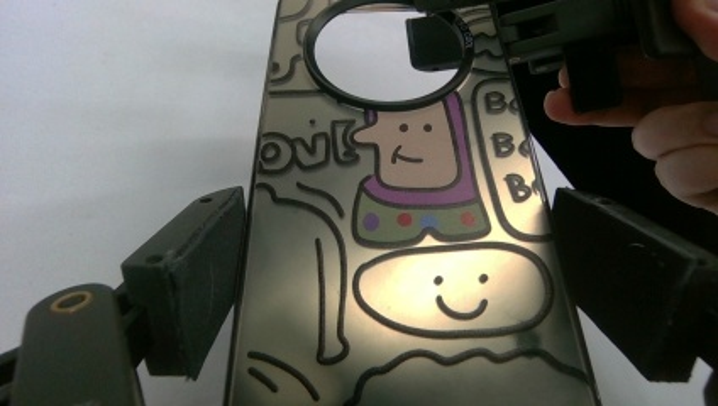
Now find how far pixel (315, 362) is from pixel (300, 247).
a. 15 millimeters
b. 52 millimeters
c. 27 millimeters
c
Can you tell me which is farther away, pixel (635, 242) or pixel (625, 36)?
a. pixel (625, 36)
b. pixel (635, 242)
a
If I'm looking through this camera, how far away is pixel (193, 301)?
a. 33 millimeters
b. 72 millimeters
b
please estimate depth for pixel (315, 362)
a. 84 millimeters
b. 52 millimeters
a
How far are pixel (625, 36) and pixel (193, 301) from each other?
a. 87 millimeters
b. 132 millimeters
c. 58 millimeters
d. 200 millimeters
d
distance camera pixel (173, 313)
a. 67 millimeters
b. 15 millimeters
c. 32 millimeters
a
